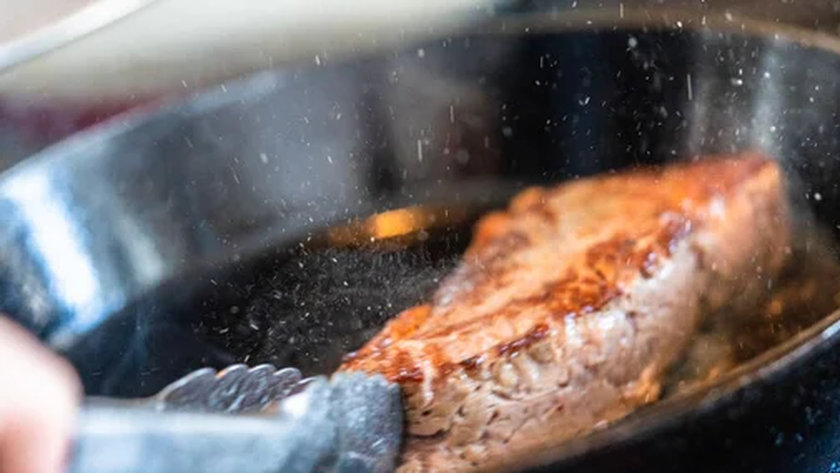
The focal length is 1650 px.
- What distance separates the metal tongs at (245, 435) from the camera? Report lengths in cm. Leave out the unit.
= 43.7
